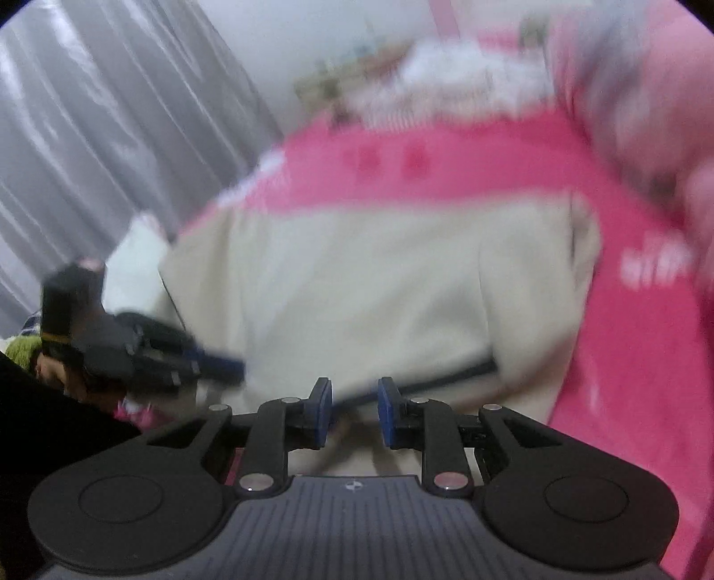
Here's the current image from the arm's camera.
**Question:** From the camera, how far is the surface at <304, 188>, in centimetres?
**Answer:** 53.3cm

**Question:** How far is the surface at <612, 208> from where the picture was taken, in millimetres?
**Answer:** 252mm

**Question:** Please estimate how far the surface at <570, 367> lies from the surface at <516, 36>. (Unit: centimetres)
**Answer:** 126.3cm

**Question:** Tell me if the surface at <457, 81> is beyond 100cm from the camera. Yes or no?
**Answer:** No

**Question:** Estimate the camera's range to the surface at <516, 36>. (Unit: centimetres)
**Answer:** 81.1cm

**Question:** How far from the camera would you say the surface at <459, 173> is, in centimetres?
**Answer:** 39.2cm

